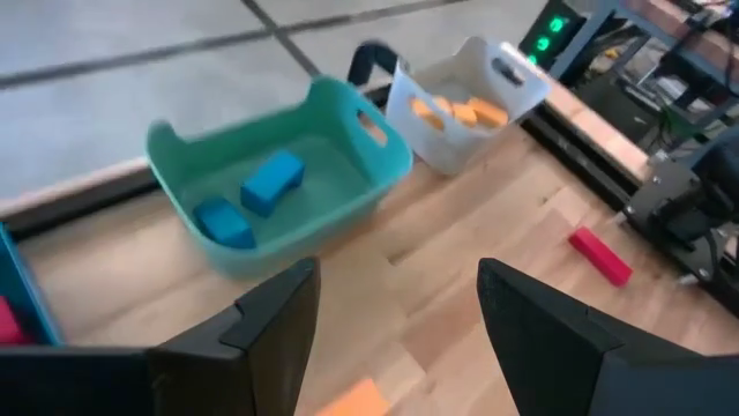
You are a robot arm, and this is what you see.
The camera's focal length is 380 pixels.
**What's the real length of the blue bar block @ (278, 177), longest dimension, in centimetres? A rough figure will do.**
7

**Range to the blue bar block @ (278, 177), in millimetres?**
347

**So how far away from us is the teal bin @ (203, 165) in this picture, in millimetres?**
350

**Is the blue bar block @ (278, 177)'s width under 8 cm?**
yes

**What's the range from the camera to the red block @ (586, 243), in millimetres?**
437

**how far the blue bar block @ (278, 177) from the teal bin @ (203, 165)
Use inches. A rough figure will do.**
3

